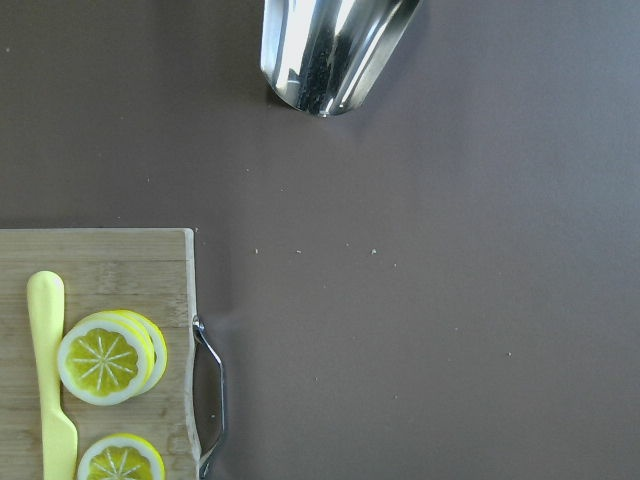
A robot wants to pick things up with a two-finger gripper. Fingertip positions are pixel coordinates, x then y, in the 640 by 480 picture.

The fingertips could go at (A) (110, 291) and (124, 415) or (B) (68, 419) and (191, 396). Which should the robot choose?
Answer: A

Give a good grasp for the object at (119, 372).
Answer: [[52, 366], [174, 337]]

